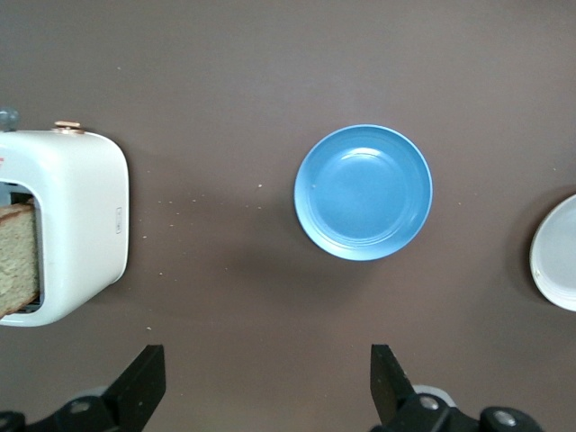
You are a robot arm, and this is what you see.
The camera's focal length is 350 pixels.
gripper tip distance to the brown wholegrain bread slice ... 34 cm.
